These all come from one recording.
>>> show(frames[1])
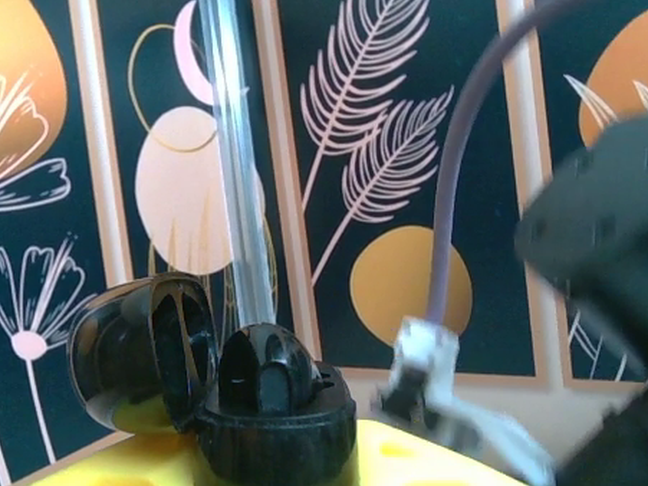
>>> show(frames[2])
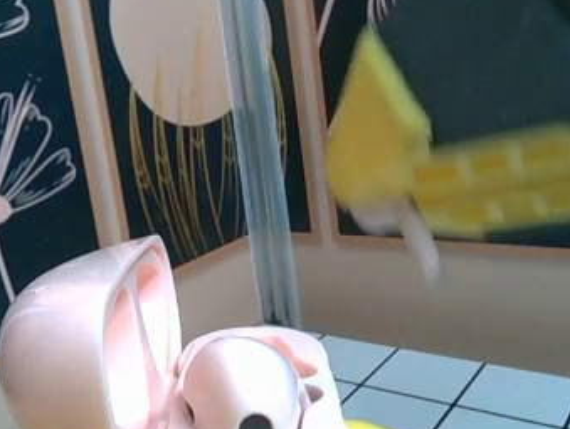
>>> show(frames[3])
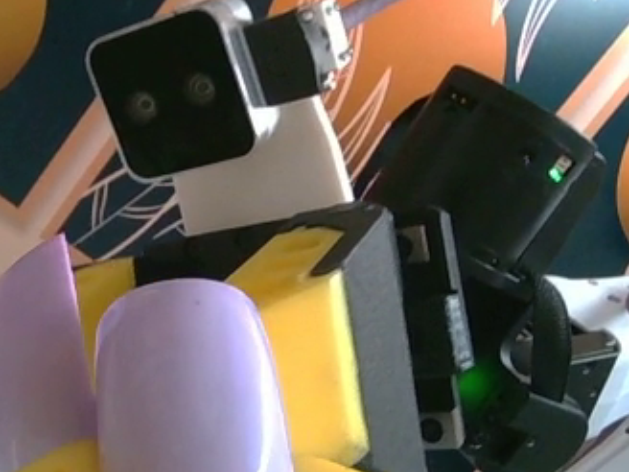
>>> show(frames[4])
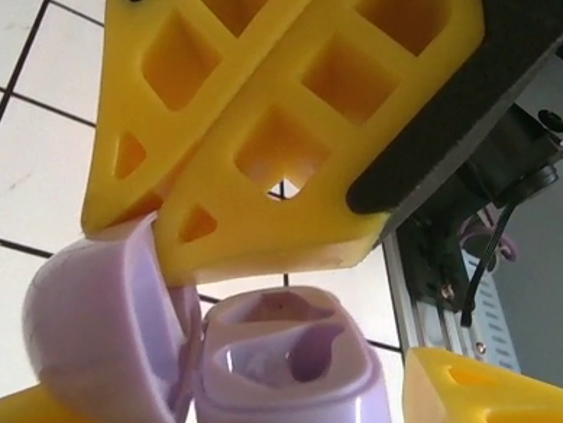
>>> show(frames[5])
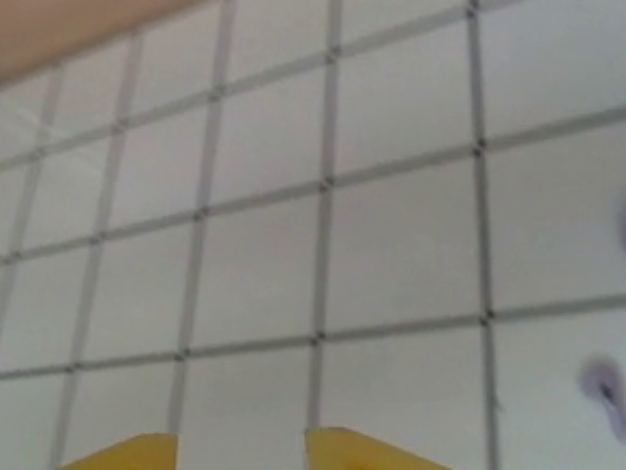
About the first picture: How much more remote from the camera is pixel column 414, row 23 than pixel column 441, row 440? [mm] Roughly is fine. 526mm
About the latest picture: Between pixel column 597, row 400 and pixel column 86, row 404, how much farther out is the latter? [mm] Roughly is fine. 170mm
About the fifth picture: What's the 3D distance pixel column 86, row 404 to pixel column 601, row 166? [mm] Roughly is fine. 357mm
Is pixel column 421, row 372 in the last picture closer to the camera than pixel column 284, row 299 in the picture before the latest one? no
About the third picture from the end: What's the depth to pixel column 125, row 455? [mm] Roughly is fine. 73mm
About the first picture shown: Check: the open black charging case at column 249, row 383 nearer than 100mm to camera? yes
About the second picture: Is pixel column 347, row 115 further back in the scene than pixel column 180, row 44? no
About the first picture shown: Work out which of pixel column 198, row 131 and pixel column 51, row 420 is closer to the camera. pixel column 51, row 420
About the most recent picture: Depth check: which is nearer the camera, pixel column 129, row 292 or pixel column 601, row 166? pixel column 601, row 166
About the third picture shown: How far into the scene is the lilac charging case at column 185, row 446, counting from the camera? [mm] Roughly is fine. 72mm
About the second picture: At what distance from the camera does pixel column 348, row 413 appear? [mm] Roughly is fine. 658mm
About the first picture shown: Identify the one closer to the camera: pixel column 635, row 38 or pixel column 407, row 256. pixel column 635, row 38
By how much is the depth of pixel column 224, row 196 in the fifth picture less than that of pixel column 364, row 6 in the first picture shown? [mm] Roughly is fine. 208mm
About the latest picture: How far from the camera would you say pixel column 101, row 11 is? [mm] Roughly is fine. 747mm
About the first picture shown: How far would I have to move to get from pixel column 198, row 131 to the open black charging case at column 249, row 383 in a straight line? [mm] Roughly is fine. 825mm
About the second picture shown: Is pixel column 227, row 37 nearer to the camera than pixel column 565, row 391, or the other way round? pixel column 565, row 391
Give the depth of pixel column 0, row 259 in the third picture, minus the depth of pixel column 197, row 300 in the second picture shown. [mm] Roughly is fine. -160mm
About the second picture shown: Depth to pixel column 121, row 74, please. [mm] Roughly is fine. 721mm
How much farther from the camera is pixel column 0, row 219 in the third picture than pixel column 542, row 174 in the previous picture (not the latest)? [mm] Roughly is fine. 246mm
